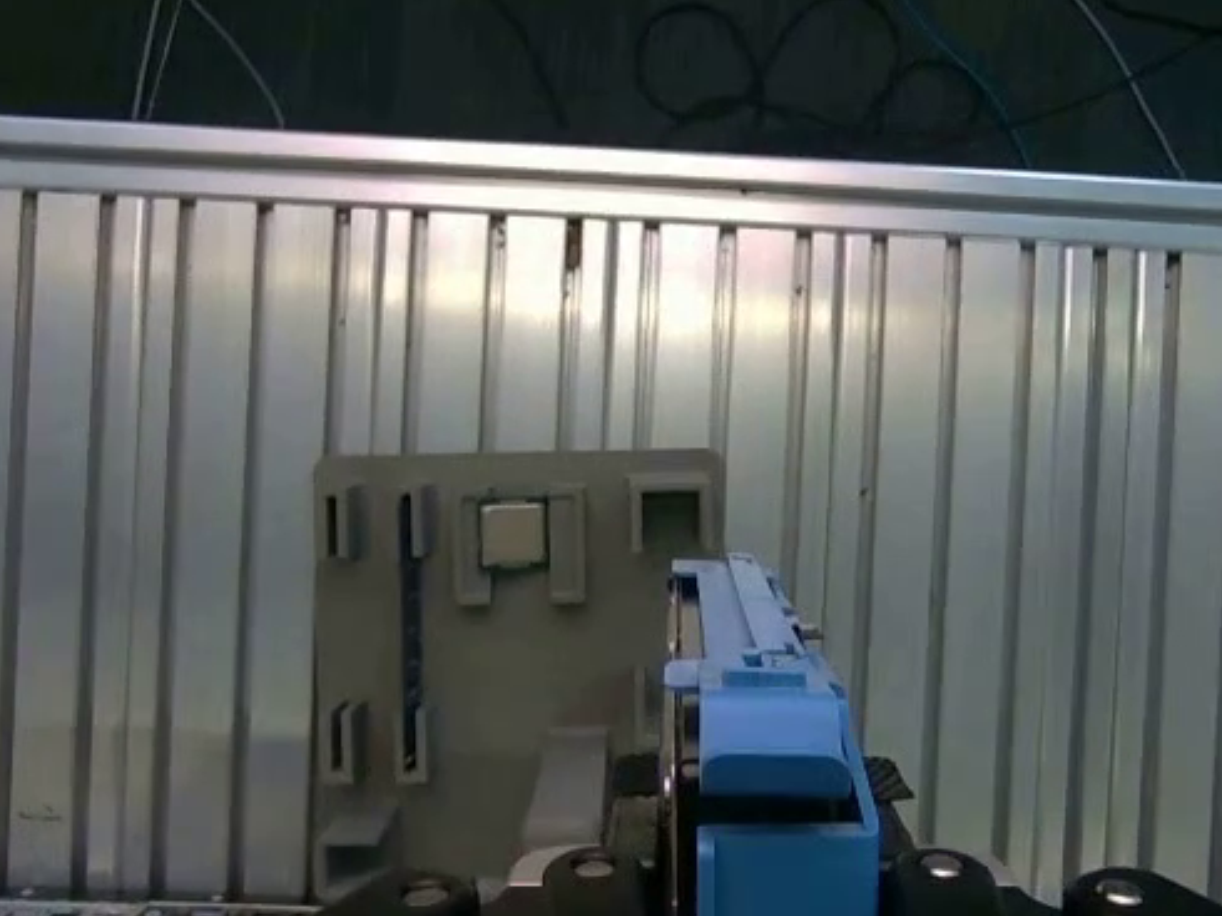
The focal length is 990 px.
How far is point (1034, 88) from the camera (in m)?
1.376
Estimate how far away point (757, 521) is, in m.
0.516
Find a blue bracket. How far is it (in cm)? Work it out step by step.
Position in the image: (785, 892)
Opposite edges: (700, 791), (863, 773)
Span in the image = sqrt((863 - 700)^2 + (791 - 773)^2) = 164 px
True span: about 2.1 cm
Distance from the camera = focal length * true span / span in the image = 990 * 2.1 / 164 = 12.7 cm
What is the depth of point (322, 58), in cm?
133.4
